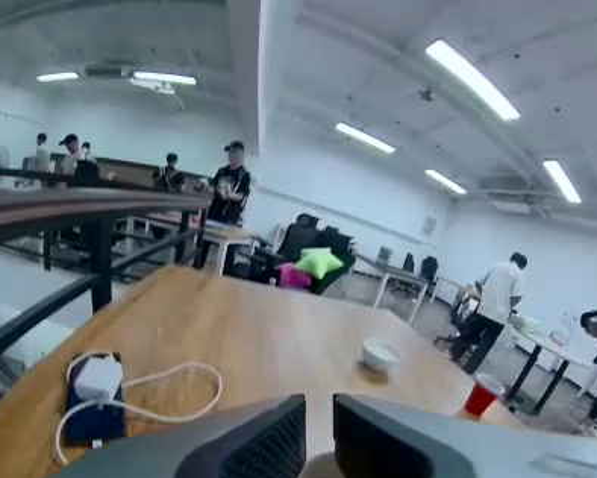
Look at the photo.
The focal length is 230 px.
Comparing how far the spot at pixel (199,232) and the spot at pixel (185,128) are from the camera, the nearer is the spot at pixel (199,232).
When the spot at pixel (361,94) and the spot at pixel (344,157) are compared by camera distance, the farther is the spot at pixel (344,157).
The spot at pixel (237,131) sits 5.13 m from the camera.
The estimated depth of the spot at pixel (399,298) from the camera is 4.81 m.
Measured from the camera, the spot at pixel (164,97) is 4.34 m away.
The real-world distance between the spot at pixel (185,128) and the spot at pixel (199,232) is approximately 4.39 m.
